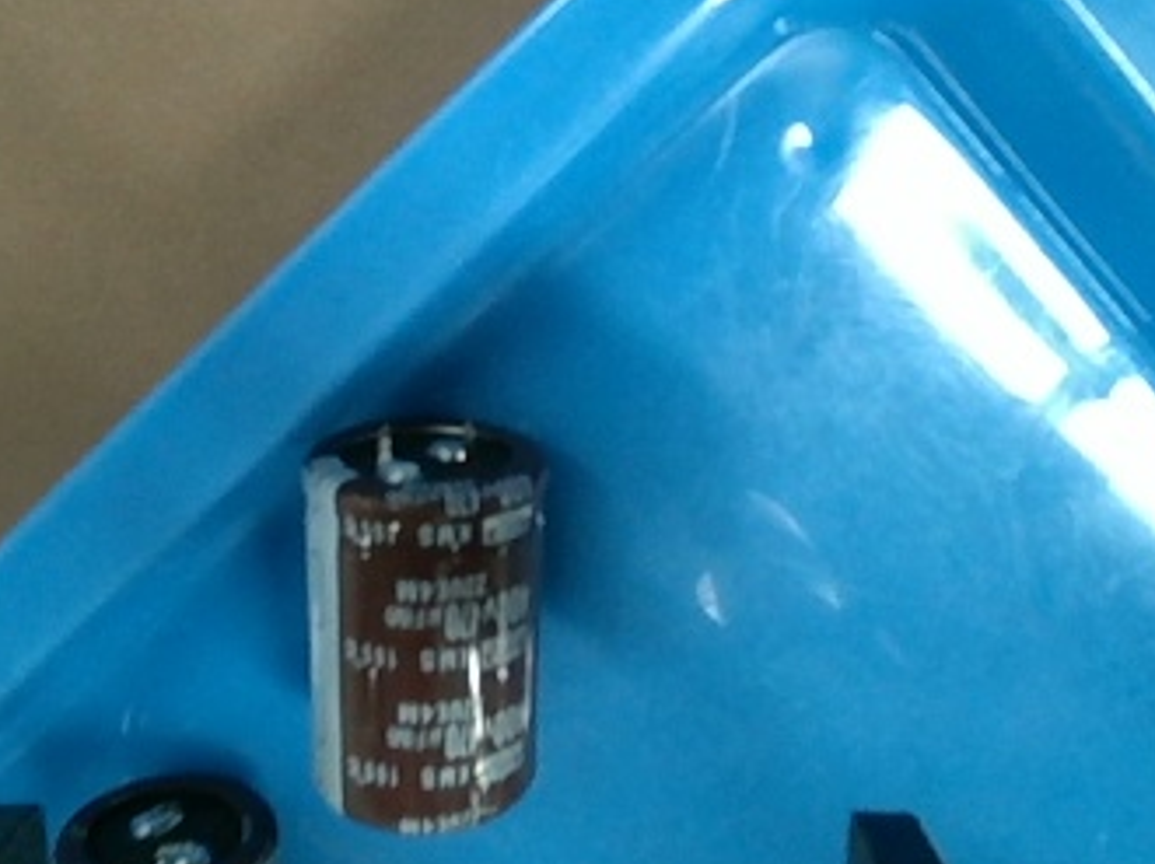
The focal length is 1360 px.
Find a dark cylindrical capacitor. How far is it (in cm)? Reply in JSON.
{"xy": [425, 512], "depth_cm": 15.6}
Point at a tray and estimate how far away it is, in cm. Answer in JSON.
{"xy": [1048, 480], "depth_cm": 18.5}
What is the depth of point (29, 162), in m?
0.17
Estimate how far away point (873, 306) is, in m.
0.18
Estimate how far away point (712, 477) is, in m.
0.18
